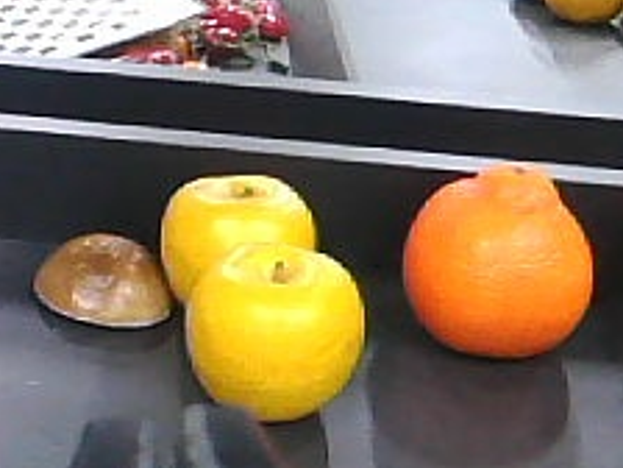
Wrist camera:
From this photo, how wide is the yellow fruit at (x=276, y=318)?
I'd put it at 3.4 inches.

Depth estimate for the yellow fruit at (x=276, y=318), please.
Approximately 25.9 inches.

